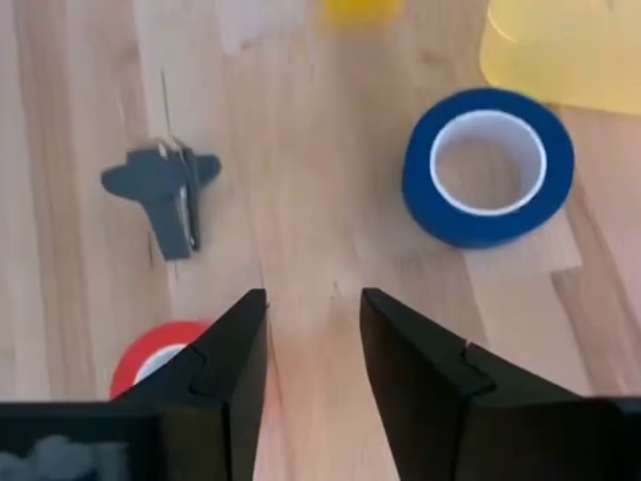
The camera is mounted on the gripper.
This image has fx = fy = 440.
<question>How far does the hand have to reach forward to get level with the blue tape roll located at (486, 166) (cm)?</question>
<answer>9.2 centimeters</answer>
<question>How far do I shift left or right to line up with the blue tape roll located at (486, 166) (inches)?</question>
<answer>3.1 inches to the right</answer>
